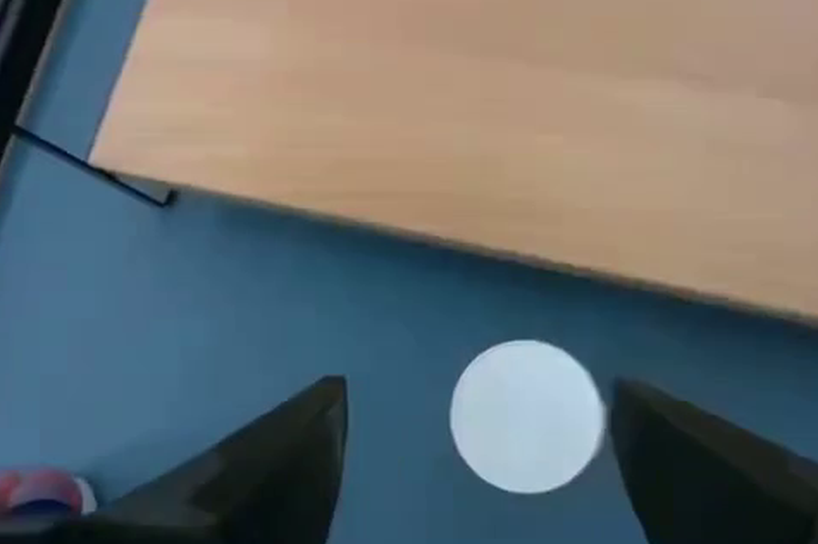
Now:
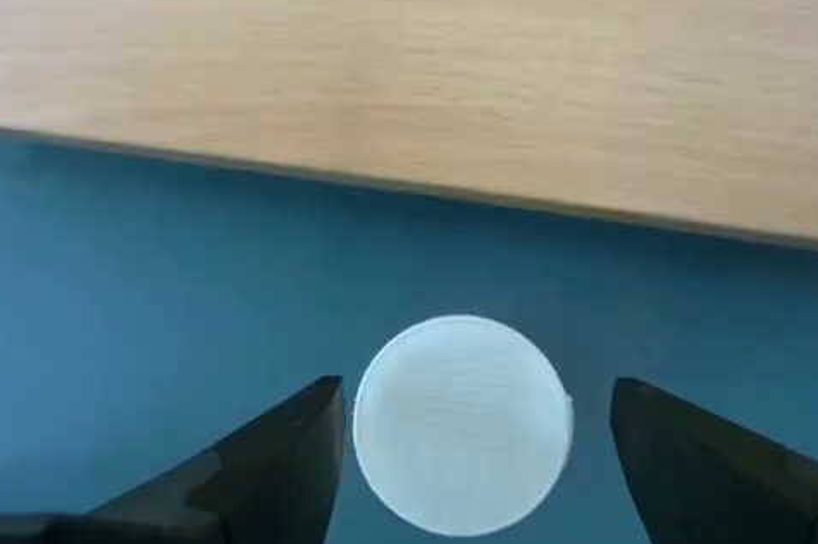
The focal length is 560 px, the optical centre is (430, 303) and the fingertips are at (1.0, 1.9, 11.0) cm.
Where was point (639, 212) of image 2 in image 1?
[663, 280]
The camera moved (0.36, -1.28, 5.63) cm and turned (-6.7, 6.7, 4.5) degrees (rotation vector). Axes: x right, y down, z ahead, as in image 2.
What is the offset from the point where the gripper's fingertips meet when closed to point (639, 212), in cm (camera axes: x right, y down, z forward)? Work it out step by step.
Same point in image 1: (663, 280)
Lens distortion: small
With the camera's turn undone = (663, 280) rotated by (6.7, -6.7, -4.5) degrees = (587, 201)
Disparity in x = 587 - 639 = -52 px
Pixels from centre = 587 - 430 = 157 px
Depth = (focal length * move right - pixels from centre * move ahead) / disparity = (560 * 0.36 - 157 * 5.63) / (-52) = (201.6 - 883.91) / (-52) = -682.31 / (-52) = 13.1 cm
Right of the camera = (x - centre x) * depth / focal length = (639 - 430) * 13.1 / 560 = 4.9 cm
Down from the camera = (y - centre y) * depth / focal length = (212 - 303) * 13.1 / 560 = -2.1 cm
Offset = (right, down, depth) - fingertips = (4.9, -2.1, 13.1) - (1.0, 1.9, 11.0) = (3.9, -4.0, 2.1) cm
Between the fingers? no
